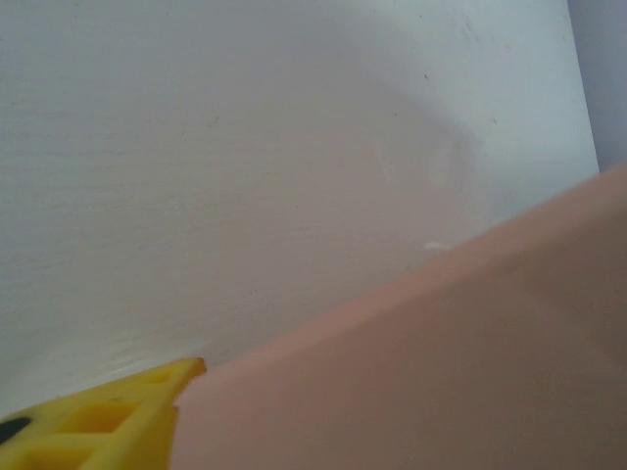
point [256, 41] observed depth	16.1 centimetres
point [374, 175] camera distance	20.4 centimetres
range to point [266, 258]	15.2 centimetres
camera range to point [267, 133]	15.9 centimetres
depth of point [558, 140]	43.6 centimetres
point [241, 66] depth (from camera)	15.4 centimetres
